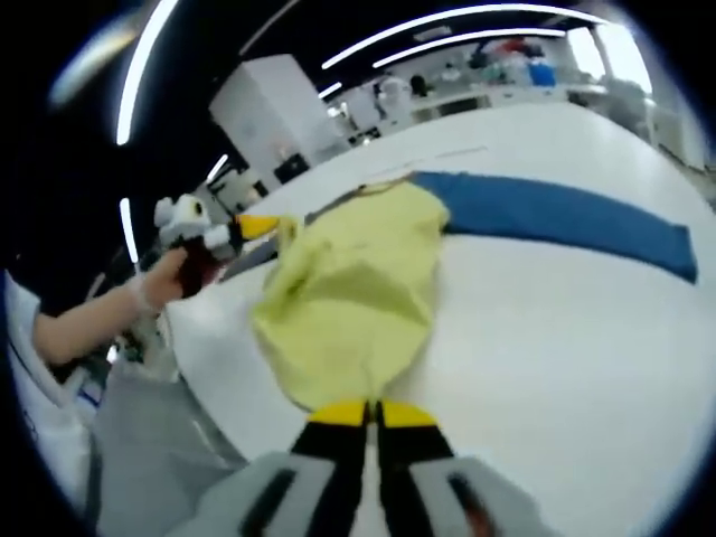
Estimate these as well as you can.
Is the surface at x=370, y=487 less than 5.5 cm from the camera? no
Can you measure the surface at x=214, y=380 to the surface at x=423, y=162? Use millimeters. approximately 544 mm
